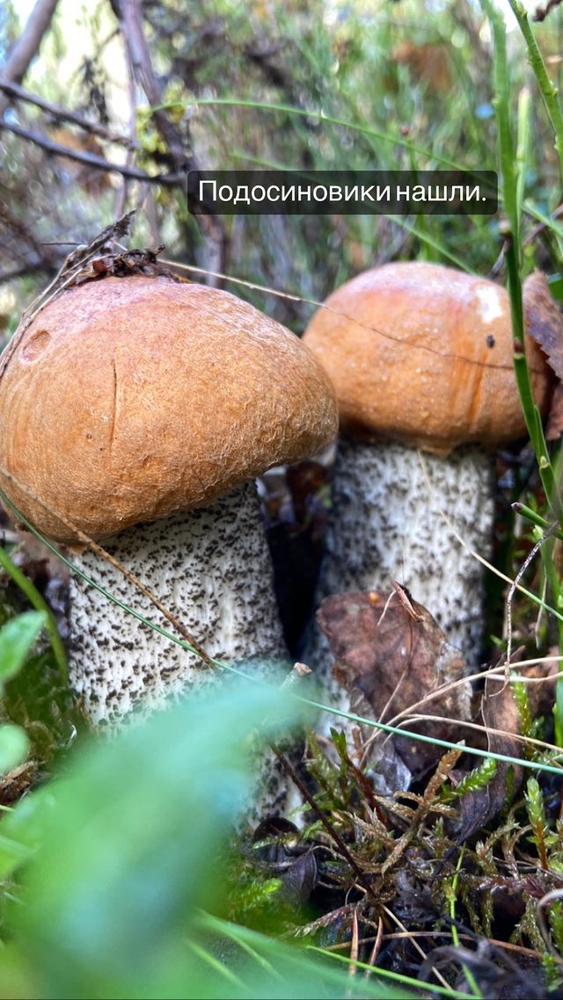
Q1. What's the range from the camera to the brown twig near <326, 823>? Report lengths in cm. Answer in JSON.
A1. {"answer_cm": 21.4}

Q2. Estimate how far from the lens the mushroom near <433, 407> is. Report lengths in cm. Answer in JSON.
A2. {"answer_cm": 27.3}

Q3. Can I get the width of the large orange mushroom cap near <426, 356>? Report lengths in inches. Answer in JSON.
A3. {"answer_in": 2.7}

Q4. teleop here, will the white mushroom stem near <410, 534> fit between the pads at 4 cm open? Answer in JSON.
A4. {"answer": false}

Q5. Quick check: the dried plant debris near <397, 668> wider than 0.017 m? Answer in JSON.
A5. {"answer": true}

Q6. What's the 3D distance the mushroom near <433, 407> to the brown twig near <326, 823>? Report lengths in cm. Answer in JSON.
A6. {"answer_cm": 11.7}

